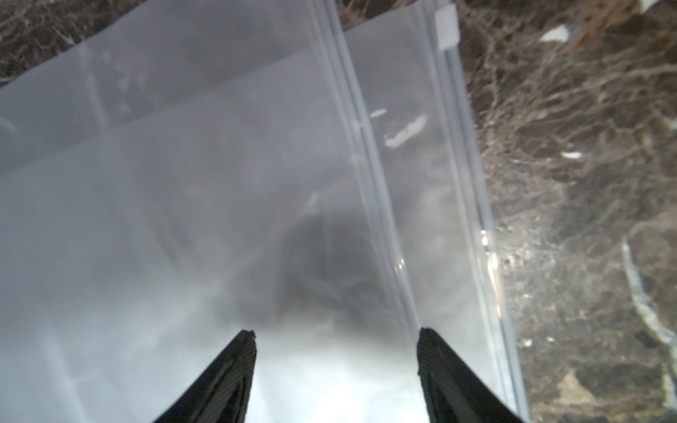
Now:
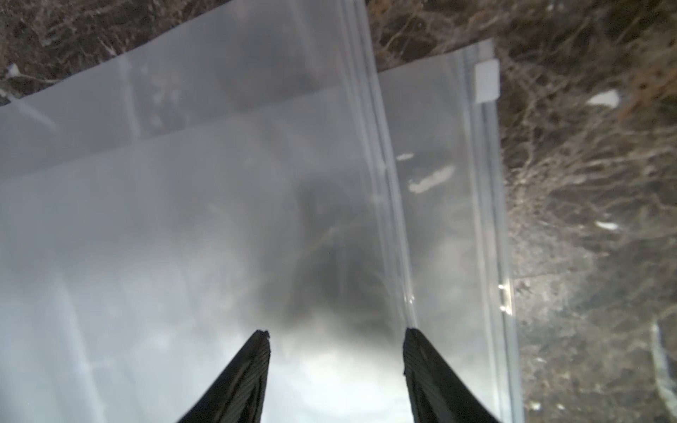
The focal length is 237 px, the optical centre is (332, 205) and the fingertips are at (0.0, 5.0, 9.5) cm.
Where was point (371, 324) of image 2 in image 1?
[362, 287]
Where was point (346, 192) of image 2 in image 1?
[324, 156]
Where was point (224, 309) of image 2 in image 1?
[211, 296]
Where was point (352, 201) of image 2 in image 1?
[331, 164]
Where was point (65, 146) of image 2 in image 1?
[27, 147]
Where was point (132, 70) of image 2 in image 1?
[93, 58]
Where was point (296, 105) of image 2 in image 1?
[265, 73]
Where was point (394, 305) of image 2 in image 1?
[382, 263]
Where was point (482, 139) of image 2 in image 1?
[449, 86]
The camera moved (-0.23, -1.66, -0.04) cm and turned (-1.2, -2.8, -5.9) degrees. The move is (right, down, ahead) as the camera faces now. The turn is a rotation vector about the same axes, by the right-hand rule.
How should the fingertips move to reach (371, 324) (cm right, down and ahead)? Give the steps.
Match in image 1: (362, 287)
Lens distortion: small
With the camera's turn undone = (362, 287) rotated by (1.2, 2.8, 5.9) degrees = (365, 285)
Parallax in y = 285 - 324 = -39 px
Pixels from centre = 285 - 205 = 80 px
Depth = (focal length × move down - pixels from centre × move ahead) / parallax = (237 × (-1.66) - 80 × (-0.04)) / (-39) = (-393.42 - (-3.2)) / (-39) = -390.22 / (-39) = 10.0 cm
Right of the camera ≈ 1.7 cm
Down from the camera ≈ 4.7 cm
Offset = (right, down, depth) - fingertips = (1.7, 4.7, 10.0) - (0.0, 5.0, 9.5) = (1.7, -0.3, 0.5) cm
Between the fingers? maybe
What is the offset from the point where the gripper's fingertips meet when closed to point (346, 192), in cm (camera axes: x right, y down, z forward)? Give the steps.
Match in image 1: (324, 156)
Lens distortion: small
With the camera's turn undone = (324, 156) rotated by (1.2, 2.8, 5.9) degrees = (341, 151)
Parallax in y = 151 - 192 = -41 px
Pixels from centre = 151 - 205 = -54 px
Depth = (focal length × move down - pixels from centre × move ahead) / parallax = (237 × (-1.66) - (-54) × (-0.04)) / (-41) = (-393.42 - 2.16) / (-41) = -395.58 / (-41) = 9.6 cm
Right of the camera = (x - centre x) × depth / focal length = (346 - 332) × 9.6 / 237 = 0.6 cm
Down from the camera = (y - centre y) × depth / focal length = (192 - 205) × 9.6 / 237 = -0.5 cm
Offset = (right, down, depth) - fingertips = (0.6, -0.5, 9.6) - (0.0, 5.0, 9.5) = (0.6, -5.5, 0.1) cm
Between the fingers? no
